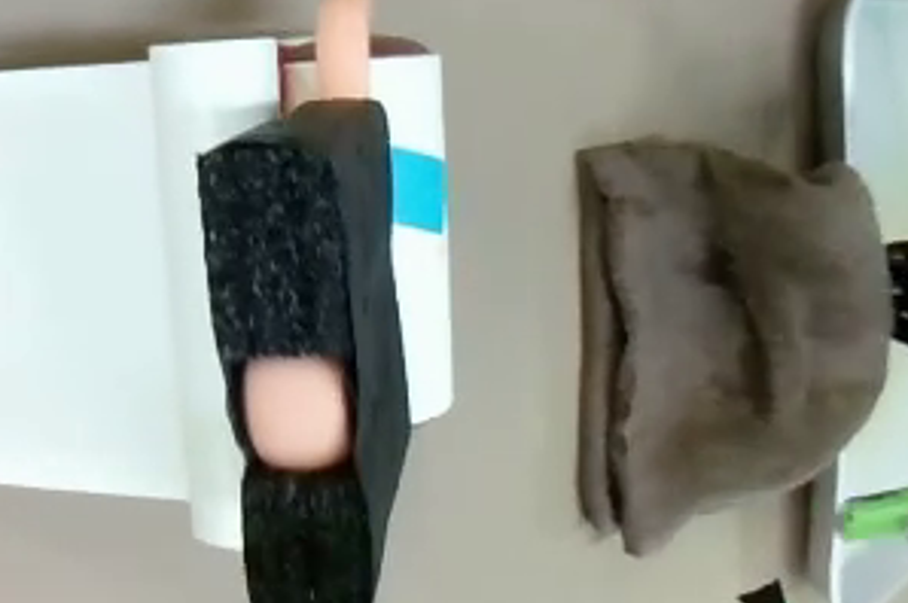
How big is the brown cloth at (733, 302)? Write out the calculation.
Physical size ≈ 14.3 cm
Edges: (732, 156), (735, 500)
Apparent size = √((735 − 732)² + (500 − 156)²) = 344 px
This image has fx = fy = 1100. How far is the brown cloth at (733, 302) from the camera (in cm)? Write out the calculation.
Depth = focal length × physical size ÷ apparent size = 1100 × 14.3 ÷ 344 = 45.7 cm
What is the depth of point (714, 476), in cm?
43.8
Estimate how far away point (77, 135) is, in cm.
23.2
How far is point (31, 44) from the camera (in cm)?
27.4
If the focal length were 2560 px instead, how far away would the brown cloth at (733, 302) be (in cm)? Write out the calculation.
Depth = focal length × physical size ÷ apparent size = 2560 × 14.3 ÷ 344 = 106.4 cm
